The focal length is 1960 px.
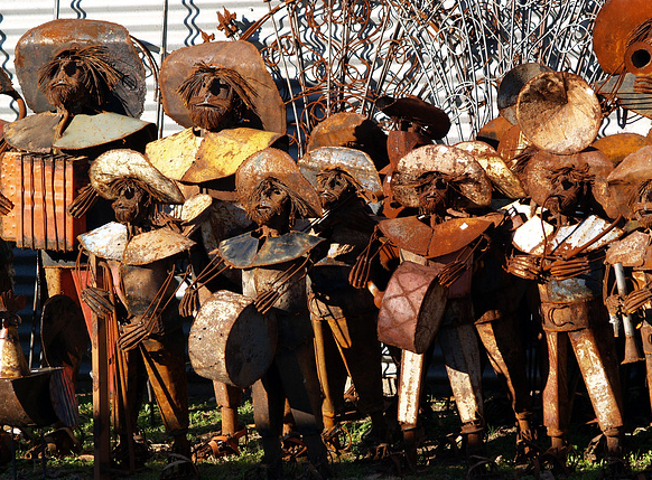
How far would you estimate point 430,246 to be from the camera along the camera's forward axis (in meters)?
11.4

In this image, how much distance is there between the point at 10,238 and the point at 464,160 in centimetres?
334

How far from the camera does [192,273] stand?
1253cm

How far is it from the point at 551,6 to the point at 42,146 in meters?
4.22

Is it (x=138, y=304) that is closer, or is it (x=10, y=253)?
(x=138, y=304)

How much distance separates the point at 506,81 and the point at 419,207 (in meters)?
2.20

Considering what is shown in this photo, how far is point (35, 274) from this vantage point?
17.0 meters

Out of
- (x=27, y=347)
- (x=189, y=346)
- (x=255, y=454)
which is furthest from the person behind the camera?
(x=27, y=347)

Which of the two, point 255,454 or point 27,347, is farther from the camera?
point 27,347

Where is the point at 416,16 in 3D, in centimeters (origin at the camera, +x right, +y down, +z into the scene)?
(71, -176, 1545)

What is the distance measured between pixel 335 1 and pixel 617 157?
3.98 meters

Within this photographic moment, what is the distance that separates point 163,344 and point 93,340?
1.49 feet

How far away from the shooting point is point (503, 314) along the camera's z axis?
40.4ft

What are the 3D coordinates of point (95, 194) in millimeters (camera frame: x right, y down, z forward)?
(-1460, -291, 12455)

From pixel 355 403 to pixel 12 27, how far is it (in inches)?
216

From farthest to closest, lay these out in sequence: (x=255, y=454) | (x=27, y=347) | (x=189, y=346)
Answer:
(x=27, y=347), (x=255, y=454), (x=189, y=346)

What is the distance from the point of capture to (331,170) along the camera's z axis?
40.8 ft

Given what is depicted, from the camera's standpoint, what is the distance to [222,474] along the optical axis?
11910mm

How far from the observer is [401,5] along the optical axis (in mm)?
15643

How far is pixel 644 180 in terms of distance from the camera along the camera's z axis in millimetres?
10958

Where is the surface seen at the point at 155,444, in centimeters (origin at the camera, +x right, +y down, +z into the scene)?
(-118, 141, 1355)

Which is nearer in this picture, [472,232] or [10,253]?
[472,232]

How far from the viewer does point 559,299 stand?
37.9 ft
